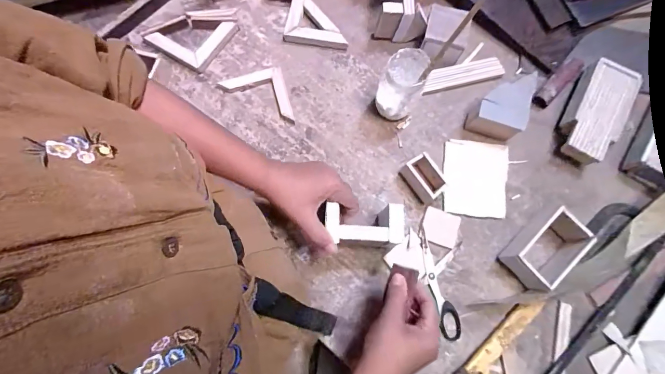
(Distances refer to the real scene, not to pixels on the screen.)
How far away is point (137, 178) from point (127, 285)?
2.49 inches

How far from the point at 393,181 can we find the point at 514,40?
318mm

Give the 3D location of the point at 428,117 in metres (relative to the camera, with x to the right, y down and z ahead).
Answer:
(0.156, -0.113, 0.542)

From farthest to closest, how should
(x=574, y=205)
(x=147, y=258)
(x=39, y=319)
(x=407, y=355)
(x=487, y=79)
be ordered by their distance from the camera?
(x=487, y=79), (x=574, y=205), (x=407, y=355), (x=147, y=258), (x=39, y=319)

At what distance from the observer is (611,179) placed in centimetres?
51.9

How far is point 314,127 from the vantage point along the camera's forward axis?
0.532 meters

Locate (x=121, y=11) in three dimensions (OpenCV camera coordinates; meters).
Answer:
(-0.357, -0.298, 0.567)

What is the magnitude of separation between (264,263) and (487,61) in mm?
498

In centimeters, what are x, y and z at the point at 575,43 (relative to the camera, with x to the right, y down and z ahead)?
(40.4, -23.9, 55.6)

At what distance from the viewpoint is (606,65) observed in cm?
51.4

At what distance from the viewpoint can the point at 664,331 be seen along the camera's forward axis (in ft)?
1.476

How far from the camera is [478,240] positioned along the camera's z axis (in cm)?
49.3

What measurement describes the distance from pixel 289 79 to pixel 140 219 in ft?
1.369

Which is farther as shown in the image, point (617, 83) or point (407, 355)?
point (617, 83)

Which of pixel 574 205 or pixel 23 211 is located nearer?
pixel 23 211

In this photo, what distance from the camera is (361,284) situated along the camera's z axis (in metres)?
0.470

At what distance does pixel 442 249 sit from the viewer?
1.594 ft

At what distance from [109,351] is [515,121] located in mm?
529

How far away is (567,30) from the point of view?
1.838 feet

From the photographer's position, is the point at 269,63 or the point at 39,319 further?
the point at 269,63

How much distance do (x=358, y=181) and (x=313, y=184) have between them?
0.137 metres

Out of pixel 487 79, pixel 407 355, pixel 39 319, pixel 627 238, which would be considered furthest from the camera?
pixel 487 79

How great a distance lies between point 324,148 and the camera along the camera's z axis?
0.522 metres
